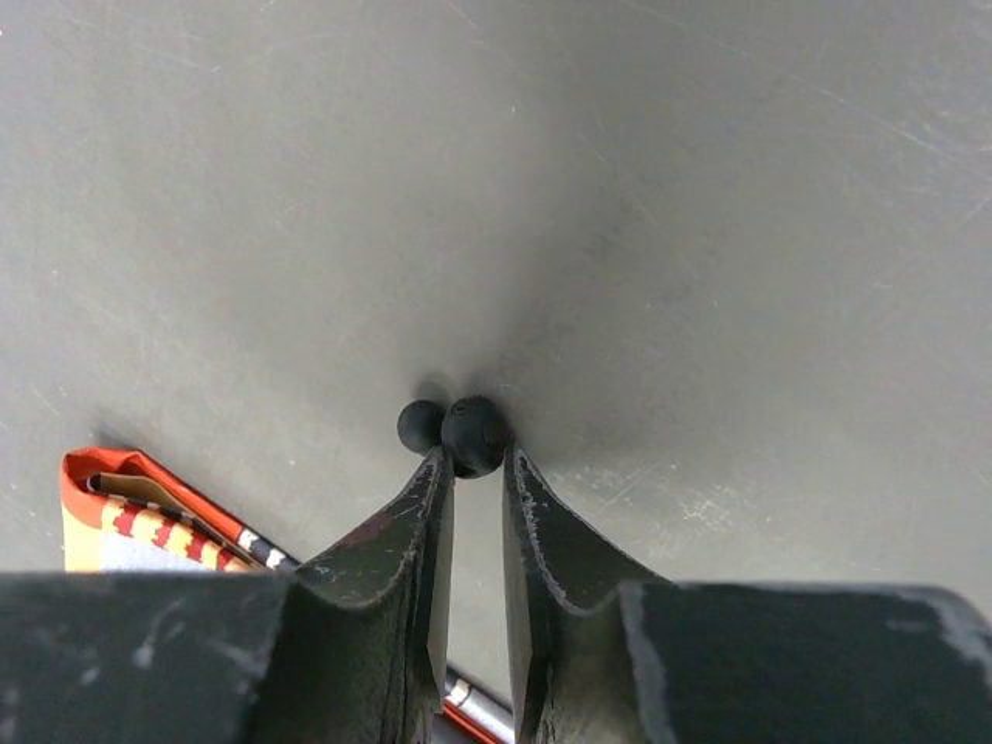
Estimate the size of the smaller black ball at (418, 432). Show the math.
Real size ~ 1.4 cm
Edges: (416, 452), (424, 400)
Size in the image = sqrt((424 - 416)**2 + (452 - 400)**2) = 53 px
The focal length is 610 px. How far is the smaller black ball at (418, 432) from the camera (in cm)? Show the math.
Distance = focal length * real size / size in the image = 610 * 1.4 / 53 = 16.1 cm
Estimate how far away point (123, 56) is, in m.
0.140
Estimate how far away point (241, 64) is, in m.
0.129
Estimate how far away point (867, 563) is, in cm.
12.9
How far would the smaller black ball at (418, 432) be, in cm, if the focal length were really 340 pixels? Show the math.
Distance = focal length * real size / size in the image = 340 * 1.4 / 53 = 9.0 cm
